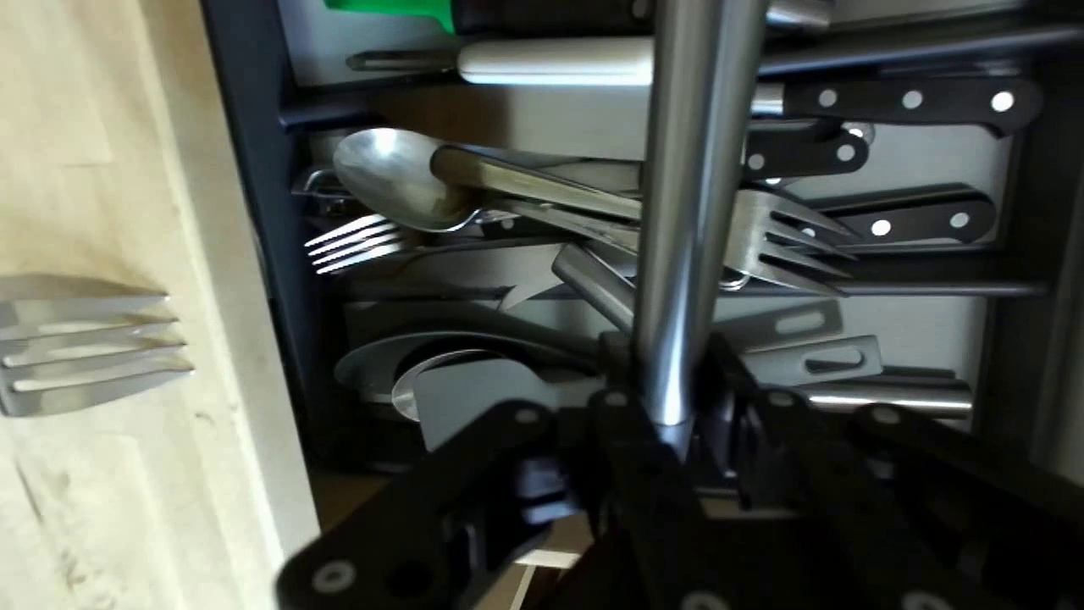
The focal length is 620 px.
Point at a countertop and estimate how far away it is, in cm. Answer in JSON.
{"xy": [93, 204], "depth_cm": 20.9}
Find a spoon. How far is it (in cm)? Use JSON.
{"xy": [394, 177], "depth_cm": 33.7}
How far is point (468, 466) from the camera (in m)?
0.104
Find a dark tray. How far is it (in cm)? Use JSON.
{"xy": [259, 128], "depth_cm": 35.1}
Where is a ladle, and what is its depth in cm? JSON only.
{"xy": [694, 212], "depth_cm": 12.8}
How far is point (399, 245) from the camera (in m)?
0.362
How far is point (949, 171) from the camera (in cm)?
29.8
